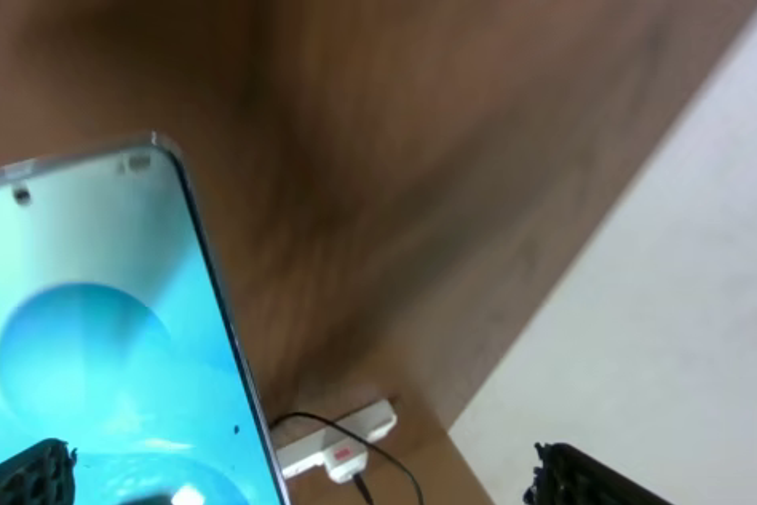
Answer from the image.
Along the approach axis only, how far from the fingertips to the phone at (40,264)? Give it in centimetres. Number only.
3.3

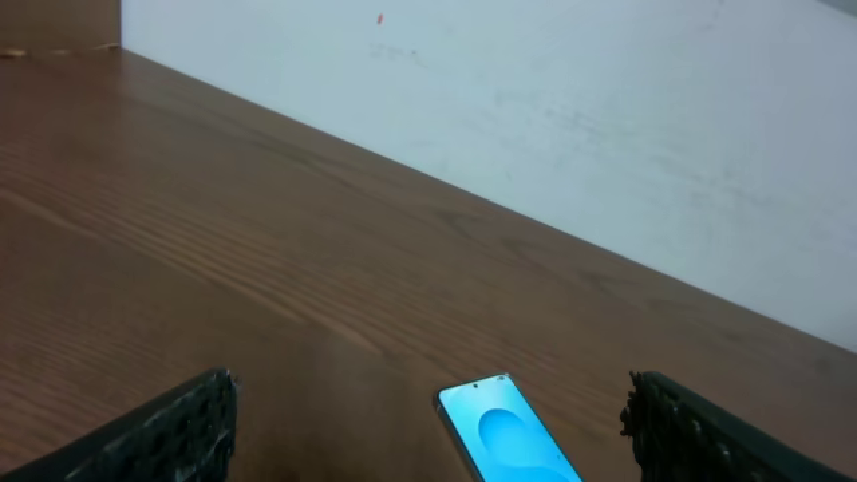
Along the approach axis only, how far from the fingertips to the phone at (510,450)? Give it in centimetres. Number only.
12.0

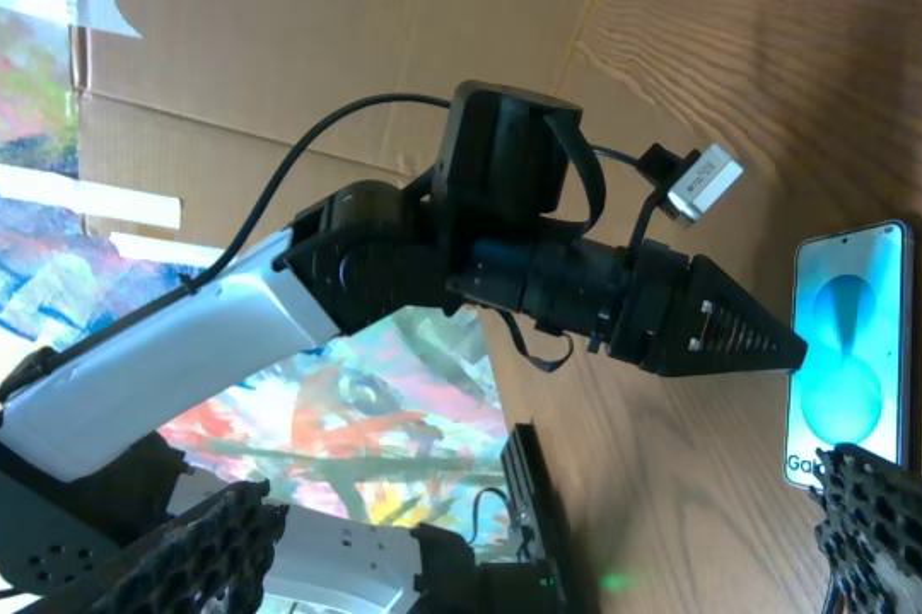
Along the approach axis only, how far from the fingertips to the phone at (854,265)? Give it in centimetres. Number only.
21.0

